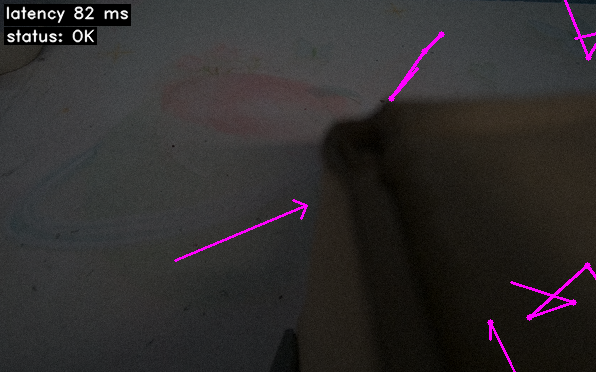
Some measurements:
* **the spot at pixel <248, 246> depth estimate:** 0.159 m
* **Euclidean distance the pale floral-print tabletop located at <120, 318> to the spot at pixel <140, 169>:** 0.097 m
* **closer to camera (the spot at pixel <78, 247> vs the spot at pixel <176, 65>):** the spot at pixel <78, 247>
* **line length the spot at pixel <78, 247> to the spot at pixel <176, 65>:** 0.175 m
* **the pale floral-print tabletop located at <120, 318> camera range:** 0.135 m
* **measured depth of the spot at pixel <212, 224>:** 0.166 m
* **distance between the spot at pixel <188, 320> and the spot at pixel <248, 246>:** 0.051 m
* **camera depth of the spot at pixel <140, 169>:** 0.184 m
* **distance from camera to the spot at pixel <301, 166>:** 0.194 m
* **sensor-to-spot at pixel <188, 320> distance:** 0.136 m
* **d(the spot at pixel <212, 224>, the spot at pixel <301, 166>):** 0.079 m
